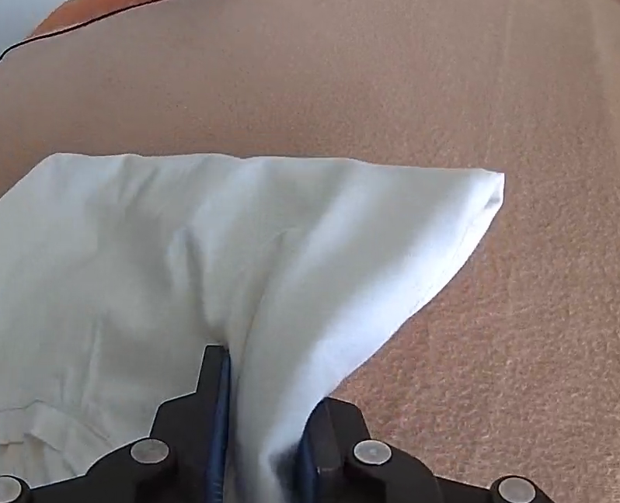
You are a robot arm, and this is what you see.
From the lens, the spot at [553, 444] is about 12.9 centimeters away.
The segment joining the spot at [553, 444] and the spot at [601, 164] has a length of 12.3 centimeters.
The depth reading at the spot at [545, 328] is 15.1 centimeters.
